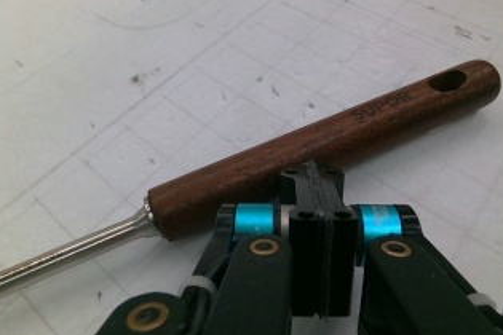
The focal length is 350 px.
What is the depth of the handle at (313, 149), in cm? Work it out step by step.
Actual size ≈ 12.8 cm
Endpoints: (154, 217), (497, 72)
Apparent size = √((497 - 154)² + (217 - 72)²) = 372 px
Depth = focal length · actual size / apparent size = 350 · 12.8 / 372 = 12.0 cm
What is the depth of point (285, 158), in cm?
9.8
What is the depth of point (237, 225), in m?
0.081
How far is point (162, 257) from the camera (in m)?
0.108
